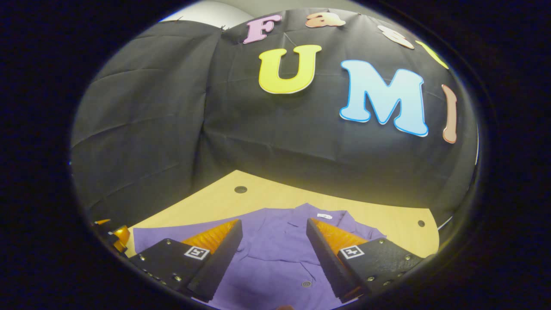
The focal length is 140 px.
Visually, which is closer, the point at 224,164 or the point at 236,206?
the point at 236,206

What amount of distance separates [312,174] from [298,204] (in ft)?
0.524

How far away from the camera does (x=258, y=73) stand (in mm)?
565

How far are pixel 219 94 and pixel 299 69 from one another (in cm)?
48.6

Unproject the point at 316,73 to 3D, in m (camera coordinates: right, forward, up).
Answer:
(0.164, 0.452, 0.399)

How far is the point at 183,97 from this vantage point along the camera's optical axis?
64.2cm

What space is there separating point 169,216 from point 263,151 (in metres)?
0.510

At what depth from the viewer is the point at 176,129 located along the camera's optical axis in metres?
0.684

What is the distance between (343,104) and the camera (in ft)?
1.444

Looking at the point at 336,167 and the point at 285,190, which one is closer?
the point at 336,167

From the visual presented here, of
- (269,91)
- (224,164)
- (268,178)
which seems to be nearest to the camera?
(269,91)

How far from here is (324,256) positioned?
0.253ft

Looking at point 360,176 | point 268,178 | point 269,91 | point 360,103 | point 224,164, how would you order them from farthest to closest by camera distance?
point 224,164 → point 268,178 → point 269,91 → point 360,176 → point 360,103

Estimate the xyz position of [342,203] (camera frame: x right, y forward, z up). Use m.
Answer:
(0.270, 0.492, -0.208)

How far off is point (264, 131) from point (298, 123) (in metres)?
0.167

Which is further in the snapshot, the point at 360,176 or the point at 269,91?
the point at 269,91

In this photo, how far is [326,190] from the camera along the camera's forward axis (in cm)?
55.8

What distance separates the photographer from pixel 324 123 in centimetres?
49.3

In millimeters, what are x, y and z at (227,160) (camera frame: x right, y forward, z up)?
(-283, 758, -15)

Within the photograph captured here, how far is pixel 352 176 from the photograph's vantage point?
48.9cm

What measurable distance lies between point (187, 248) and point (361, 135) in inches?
21.80

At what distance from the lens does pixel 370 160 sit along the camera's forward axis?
0.438 meters

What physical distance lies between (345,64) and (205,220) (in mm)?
822
